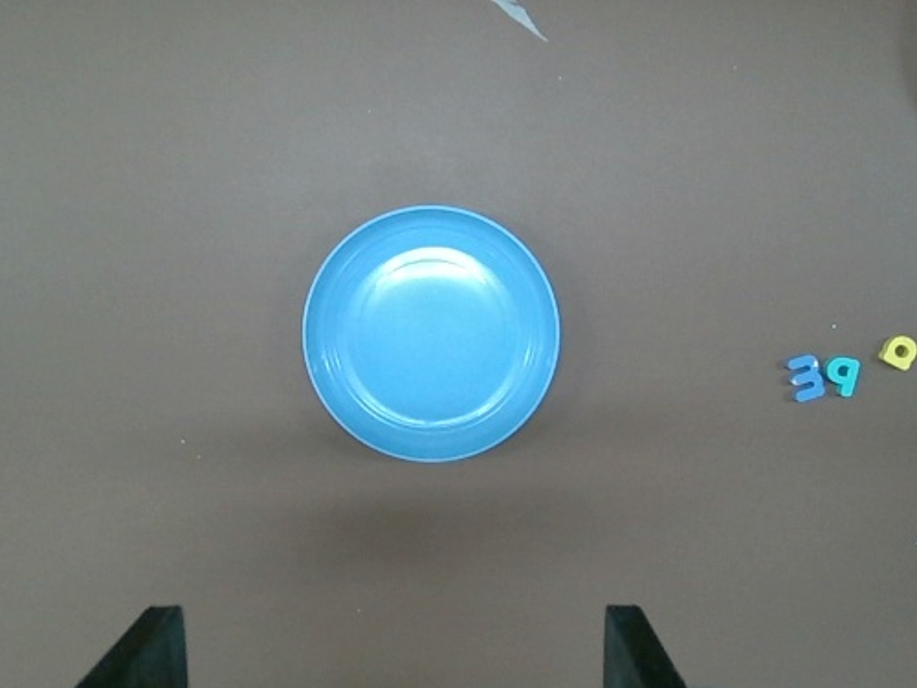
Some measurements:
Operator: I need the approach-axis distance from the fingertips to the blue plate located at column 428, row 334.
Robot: about 0.40 meters
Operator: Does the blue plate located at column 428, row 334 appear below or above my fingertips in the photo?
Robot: above
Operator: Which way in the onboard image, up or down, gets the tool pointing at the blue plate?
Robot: up
